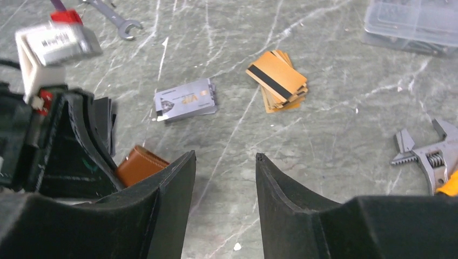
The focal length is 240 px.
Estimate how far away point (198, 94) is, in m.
0.391
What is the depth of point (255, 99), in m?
0.389
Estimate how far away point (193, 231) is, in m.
0.335
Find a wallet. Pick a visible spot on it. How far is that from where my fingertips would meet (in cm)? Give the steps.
Where the fingertips would meet: pixel (224, 157), depth ≈ 14.9 cm
Wallet: pixel (142, 164), depth ≈ 24.8 cm
Forward = object depth - fingertip depth = 24.8 - 14.9 = 9.9 cm
Right of the fingertips ≈ -9.1 cm
Down from the fingertips ≈ 1.9 cm
Total distance = √(forward² + right² + down²) = √(9.9² + (-9.1)² + 1.9²) = 13.6 cm
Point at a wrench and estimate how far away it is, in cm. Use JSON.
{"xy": [125, 24], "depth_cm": 48.8}
